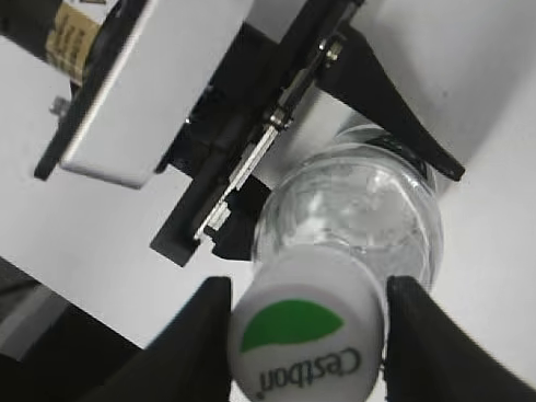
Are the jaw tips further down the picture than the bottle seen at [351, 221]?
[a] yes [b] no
a
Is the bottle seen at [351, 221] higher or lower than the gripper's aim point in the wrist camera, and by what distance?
up by 1.2 centimeters
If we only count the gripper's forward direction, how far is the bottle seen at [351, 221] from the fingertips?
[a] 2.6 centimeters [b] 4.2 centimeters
a
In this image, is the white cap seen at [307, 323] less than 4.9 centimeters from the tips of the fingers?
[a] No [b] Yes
b
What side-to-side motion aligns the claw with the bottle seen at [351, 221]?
right by 1.1 centimeters
